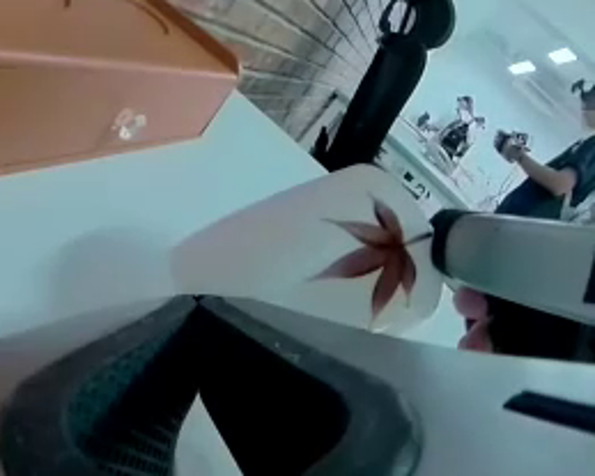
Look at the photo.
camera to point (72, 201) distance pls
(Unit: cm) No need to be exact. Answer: Approx. 16 centimeters
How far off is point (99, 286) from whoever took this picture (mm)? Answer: Approx. 143 millimeters
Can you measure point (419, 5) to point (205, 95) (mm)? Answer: Approx. 774 millimeters
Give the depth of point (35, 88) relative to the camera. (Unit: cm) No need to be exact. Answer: Approx. 10 centimeters
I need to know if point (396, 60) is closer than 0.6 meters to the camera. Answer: Nope
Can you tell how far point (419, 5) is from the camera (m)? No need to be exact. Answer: Approx. 0.74 meters
